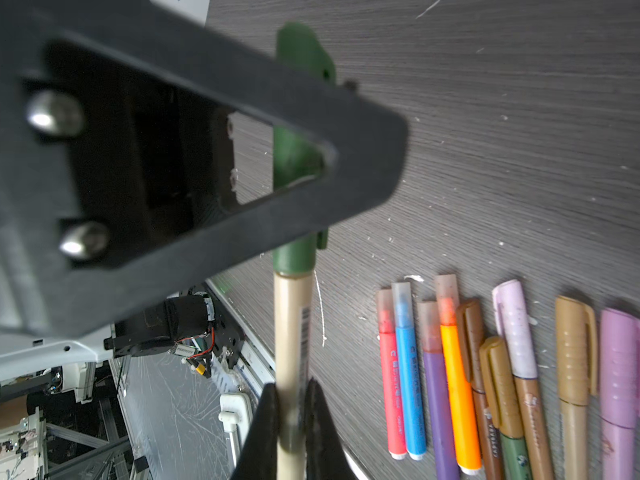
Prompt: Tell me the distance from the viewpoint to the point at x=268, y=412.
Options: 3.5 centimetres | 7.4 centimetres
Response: 7.4 centimetres

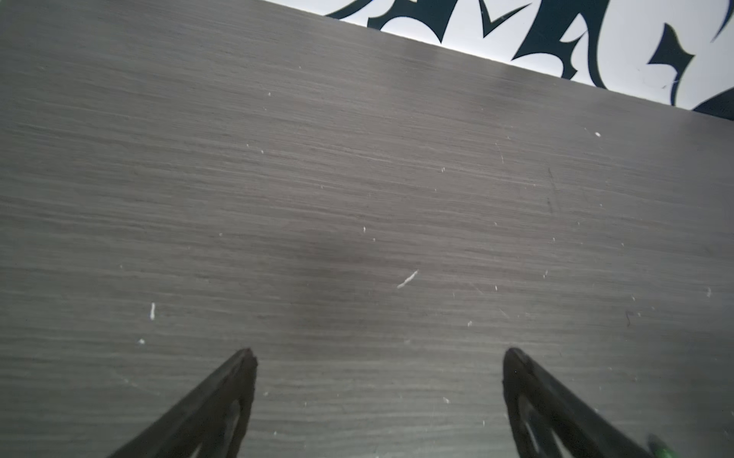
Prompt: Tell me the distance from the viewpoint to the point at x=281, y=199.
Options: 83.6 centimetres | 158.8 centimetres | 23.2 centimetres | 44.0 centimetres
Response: 23.2 centimetres

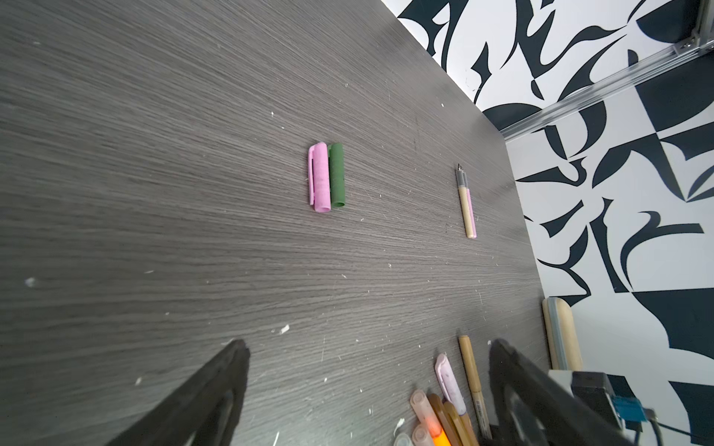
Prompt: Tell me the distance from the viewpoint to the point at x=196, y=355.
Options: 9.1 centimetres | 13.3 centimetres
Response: 13.3 centimetres

